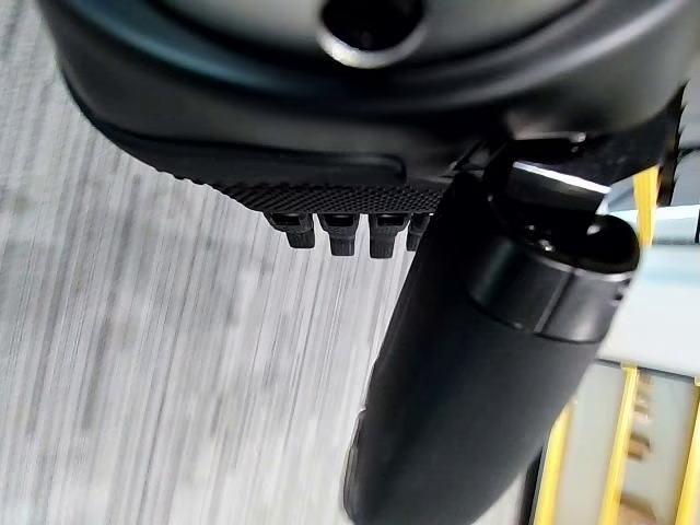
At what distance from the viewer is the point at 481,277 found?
62 millimetres

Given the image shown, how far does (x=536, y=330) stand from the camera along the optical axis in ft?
0.202

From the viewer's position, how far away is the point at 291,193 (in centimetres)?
9.8

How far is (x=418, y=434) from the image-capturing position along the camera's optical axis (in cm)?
7.8

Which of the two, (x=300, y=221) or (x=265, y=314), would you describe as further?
(x=265, y=314)

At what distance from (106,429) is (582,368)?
689 millimetres

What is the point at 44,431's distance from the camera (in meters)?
0.469

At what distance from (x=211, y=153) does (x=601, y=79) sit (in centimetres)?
6.0

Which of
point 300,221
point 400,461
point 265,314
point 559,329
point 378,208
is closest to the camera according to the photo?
point 559,329

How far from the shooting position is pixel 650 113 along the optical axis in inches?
1.91

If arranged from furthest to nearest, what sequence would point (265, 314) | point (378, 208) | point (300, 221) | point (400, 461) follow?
point (265, 314), point (300, 221), point (378, 208), point (400, 461)

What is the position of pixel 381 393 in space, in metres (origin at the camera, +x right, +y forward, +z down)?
(0.003, 0.085, 0.030)

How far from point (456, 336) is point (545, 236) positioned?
25mm

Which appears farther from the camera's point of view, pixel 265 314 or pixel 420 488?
pixel 265 314

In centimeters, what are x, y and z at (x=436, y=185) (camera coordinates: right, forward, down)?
(1.6, 7.8, -2.1)

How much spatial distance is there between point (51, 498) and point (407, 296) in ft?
2.326

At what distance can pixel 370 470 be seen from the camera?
92 millimetres

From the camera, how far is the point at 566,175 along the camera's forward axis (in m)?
0.058

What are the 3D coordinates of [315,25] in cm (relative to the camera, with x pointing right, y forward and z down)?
(-0.6, 4.0, -3.0)

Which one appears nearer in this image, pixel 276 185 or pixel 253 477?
pixel 276 185

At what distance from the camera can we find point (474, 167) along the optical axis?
6.4 cm

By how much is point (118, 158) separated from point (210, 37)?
0.587 m

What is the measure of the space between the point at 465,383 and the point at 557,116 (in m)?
0.051
